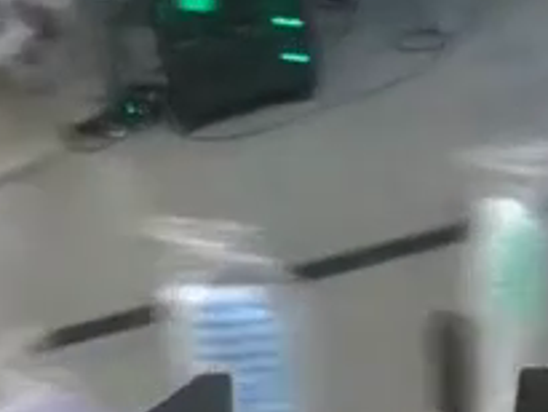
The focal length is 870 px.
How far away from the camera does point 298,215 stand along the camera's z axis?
92.03 inches

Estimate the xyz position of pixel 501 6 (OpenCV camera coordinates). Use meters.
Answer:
(0.867, -0.755, 3.307)

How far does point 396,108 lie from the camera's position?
2760 millimetres

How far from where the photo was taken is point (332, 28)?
3.509m

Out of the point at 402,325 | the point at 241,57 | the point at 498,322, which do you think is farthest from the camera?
the point at 241,57

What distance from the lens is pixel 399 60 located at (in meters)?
3.095

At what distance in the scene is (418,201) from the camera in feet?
7.397

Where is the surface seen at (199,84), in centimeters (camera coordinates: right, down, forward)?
(-24.9, -40.6, 296.0)

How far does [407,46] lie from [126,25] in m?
1.015

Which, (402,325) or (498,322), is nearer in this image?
(498,322)

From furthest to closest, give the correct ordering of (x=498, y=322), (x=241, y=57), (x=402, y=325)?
(x=241, y=57)
(x=402, y=325)
(x=498, y=322)

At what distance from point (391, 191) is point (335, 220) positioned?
189 millimetres

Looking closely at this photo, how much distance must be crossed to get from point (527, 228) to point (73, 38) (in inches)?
148.28

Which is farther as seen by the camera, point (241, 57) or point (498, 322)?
point (241, 57)

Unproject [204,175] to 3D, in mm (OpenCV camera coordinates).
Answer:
(-209, -91, 2667)

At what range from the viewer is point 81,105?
334.0 centimetres

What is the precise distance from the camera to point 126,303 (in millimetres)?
2164

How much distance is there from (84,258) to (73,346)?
15.29 inches

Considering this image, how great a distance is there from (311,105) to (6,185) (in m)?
1.051

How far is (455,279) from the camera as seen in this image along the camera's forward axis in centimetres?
194.1

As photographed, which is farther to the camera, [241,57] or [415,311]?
[241,57]

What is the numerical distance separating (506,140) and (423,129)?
0.264 metres

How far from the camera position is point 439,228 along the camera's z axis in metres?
2.133
